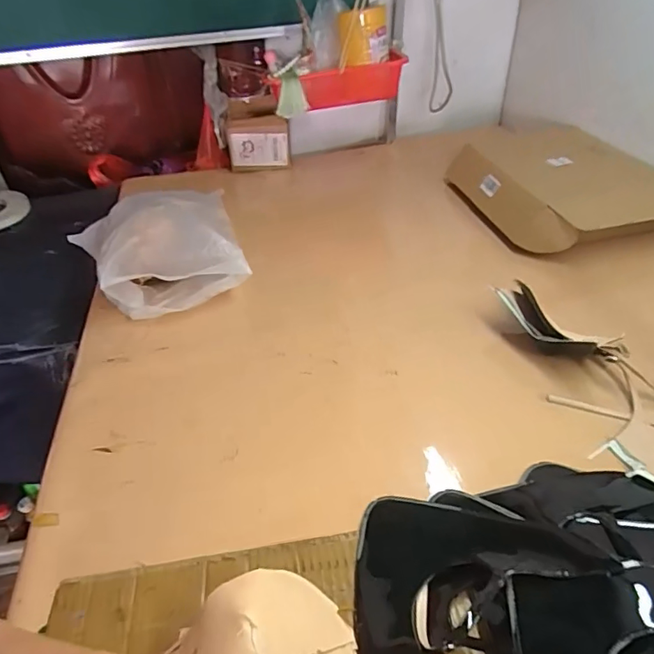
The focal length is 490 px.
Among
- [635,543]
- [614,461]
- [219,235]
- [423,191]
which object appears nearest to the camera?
[635,543]

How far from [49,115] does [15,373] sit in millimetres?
896

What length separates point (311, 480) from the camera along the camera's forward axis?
1.817 feet

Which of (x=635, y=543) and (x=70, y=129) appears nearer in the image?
(x=635, y=543)

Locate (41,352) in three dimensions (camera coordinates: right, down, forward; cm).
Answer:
(-43.8, 4.0, 74.5)

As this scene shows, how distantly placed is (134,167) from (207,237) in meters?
0.671

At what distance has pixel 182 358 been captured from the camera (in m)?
0.675

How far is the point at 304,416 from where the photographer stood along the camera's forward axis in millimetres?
601

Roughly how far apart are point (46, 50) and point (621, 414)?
1.231 meters

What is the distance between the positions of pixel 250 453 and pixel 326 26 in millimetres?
898

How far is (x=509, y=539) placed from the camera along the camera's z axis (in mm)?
419

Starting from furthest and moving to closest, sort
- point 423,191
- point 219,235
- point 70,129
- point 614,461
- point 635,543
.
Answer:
point 70,129 > point 423,191 > point 219,235 > point 614,461 > point 635,543

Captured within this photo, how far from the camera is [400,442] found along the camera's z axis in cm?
58.5

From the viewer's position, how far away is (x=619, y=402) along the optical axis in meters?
0.592

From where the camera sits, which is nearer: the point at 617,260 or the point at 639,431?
the point at 639,431

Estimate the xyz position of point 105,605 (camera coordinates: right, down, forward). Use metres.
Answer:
(-0.195, 0.246, 0.429)

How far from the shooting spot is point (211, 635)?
33.3cm

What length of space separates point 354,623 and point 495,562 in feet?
0.426

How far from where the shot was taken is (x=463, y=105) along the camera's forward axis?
140.1 cm

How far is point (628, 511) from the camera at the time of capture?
0.448 m

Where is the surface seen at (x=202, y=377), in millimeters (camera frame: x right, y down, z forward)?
(-164, 67, 643)

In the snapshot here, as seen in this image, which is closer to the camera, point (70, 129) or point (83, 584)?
point (83, 584)

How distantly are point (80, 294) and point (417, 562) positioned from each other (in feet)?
2.244
